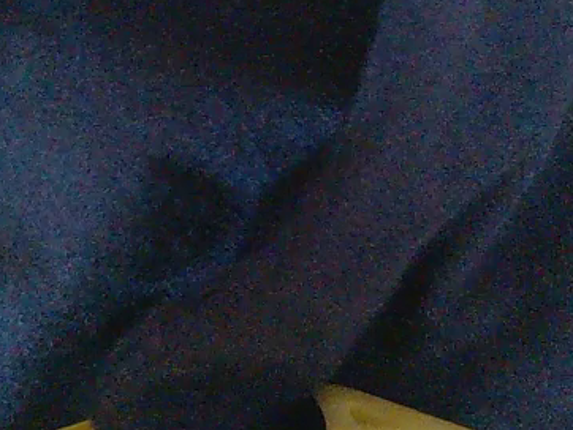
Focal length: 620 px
how far between the spot at (x=41, y=407) and the navy garment seen at (x=200, y=124)
Answer in cm. Round it. Digits only.
=> 5
Give the depth of the spot at (x=306, y=143) relative to the camera. Answer in cm. Round it. Digits only.
=> 8
what depth is the navy garment seen at (x=200, y=124) at
Answer in cm. Round it. Digits only.
=> 8
Check: the spot at (x=337, y=214) nearer than 6.5 cm to camera? True or false?
=> False
The spot at (x=65, y=405) — depth? Answer in cm. Round it. Digits only.
=> 9
What distance separates the spot at (x=570, y=375) from the camera? Answer in cm. Round it. Digits only.
=> 10
Can you tell how far the spot at (x=41, y=407) is from the camera? Answer in cm. Round it. Digits only.
=> 9
Distance of the spot at (x=334, y=260) from the lens? Answer in cm. Round it. Digits only.
=> 8
